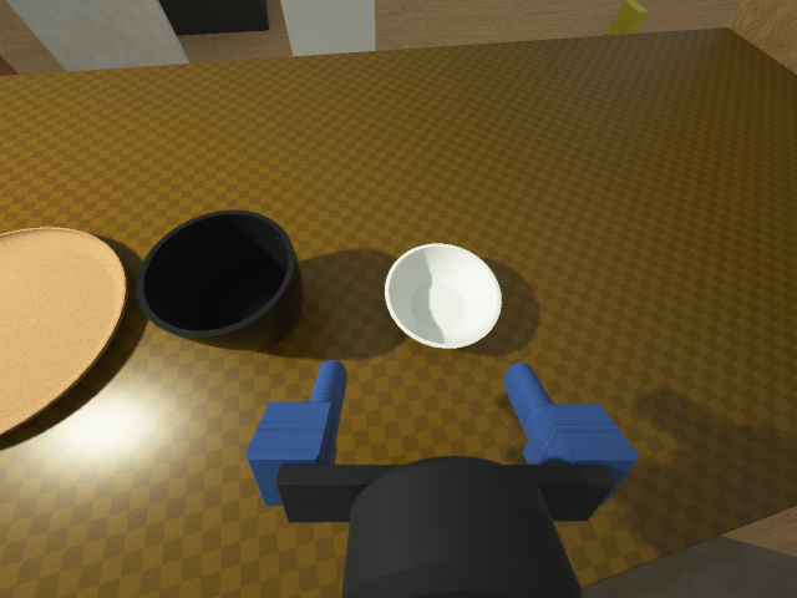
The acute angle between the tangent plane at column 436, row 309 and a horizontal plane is 0°.
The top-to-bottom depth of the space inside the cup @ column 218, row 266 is 6.5 centimetres.
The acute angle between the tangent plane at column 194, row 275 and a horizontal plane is 80°.
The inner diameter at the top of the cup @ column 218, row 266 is 8.5 centimetres.
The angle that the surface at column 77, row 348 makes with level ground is 0°.
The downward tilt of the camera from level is 64°.
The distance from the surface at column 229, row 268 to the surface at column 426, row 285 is 16.5 centimetres.
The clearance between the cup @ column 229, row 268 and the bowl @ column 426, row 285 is 6.1 centimetres.
